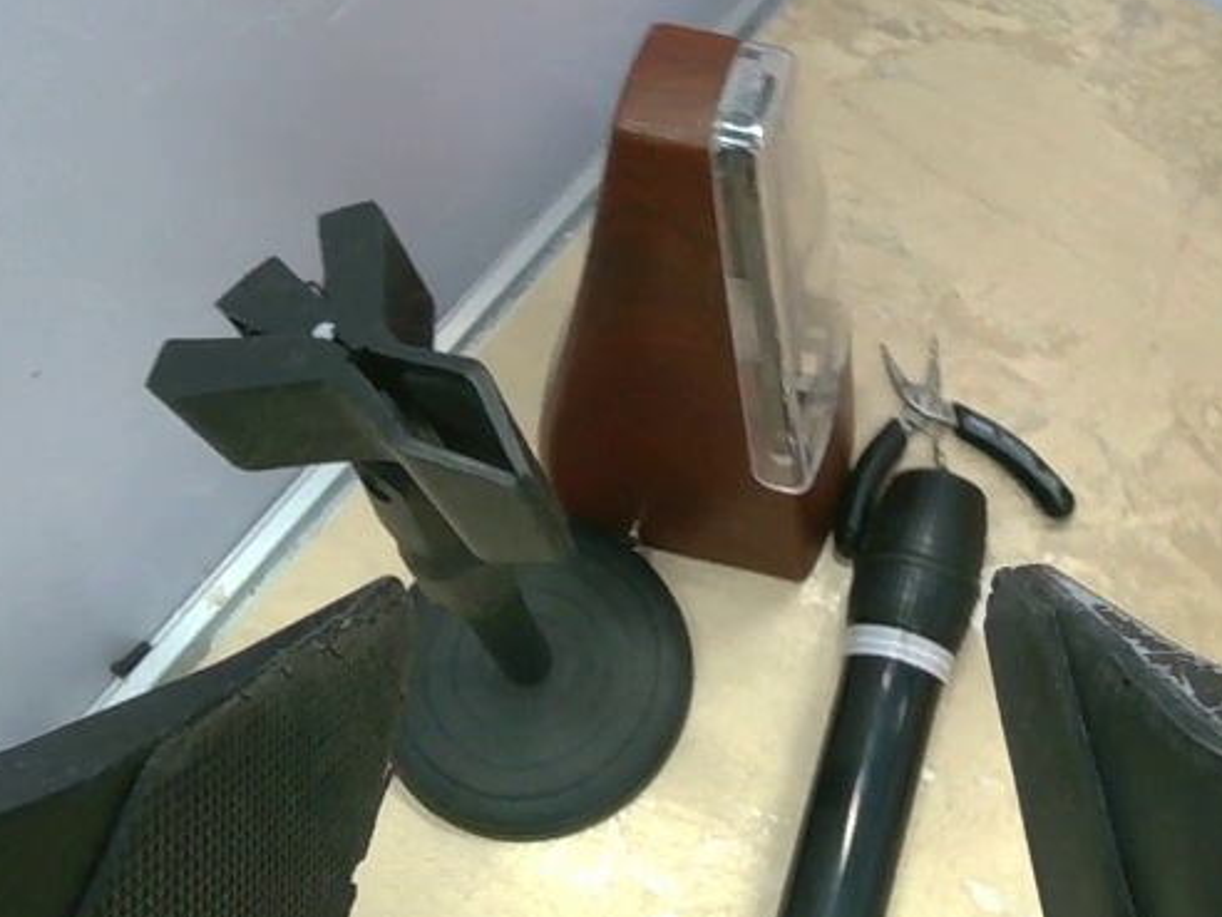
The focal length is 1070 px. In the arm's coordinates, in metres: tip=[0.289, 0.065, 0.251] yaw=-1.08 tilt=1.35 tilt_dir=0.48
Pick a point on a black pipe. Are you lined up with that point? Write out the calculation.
Black pipe: at (887, 721)
Spot straight below the gripper: (715, 836)
Gap right in the image ≈ 0.054 m
Gap up in the image ≈ 0.030 m
Image right, in the arm's axes = (cos(yaw), sin(yaw)) = (cos(-1.08), sin(-1.08)) = (0.471, -0.882)
Image up, in the arm's axes = (-sin(yaw), cos(yaw)) = (0.882, 0.471)
Move = gap right · image right + gap up · image up = 0.054 · (0.471, -0.882) + 0.030 · (0.882, 0.471) = (0.052, -0.033) m
Target = tip + move = (0.289, 0.065) + (0.052, -0.033) = (0.341, 0.032) m
Length of the move = √(0.052² + (-0.033)²) = 0.062 m
Lined up (within 0.02 m)? 0.062 ≥ 0.02, so no
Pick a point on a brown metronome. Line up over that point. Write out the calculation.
Brown metronome: at (686, 324)
Spot straight below the gripper: (715, 836)
Gap right in the image ≈ -0.011 m
Gap up in the image ≈ 0.107 m
Image right, in the arm's axes = (cos(yaw), sin(yaw)) = (cos(-1.08), sin(-1.08)) = (0.471, -0.882)
Image up, in the arm's axes = (-sin(yaw), cos(yaw)) = (0.882, 0.471)
Move = gap right · image right + gap up · image up = -0.011 · (0.471, -0.882) + 0.107 · (0.882, 0.471) = (0.089, 0.060) m
Target = tip + move = (0.289, 0.065) + (0.089, 0.060) = (0.378, 0.125) m
Length of the move = √(0.089² + 0.060²) = 0.107 m
Lined up to begin with (within 0.02 m)? 0.107 ≥ 0.02, so no
